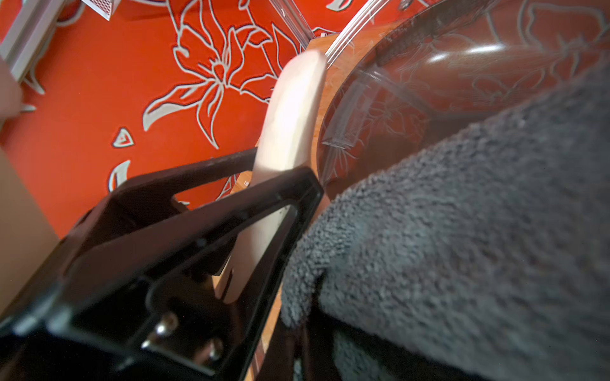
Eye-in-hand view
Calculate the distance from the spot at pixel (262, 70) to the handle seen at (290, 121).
60.0 cm
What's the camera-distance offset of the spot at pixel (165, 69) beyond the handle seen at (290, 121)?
38.4 cm
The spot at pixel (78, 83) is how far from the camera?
40.0 cm
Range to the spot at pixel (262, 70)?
61.0 cm
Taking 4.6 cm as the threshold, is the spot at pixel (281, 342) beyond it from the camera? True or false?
true
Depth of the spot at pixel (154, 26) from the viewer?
44.3 cm
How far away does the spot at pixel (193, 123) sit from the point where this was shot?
54.0 cm
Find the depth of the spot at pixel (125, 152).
47.3 cm
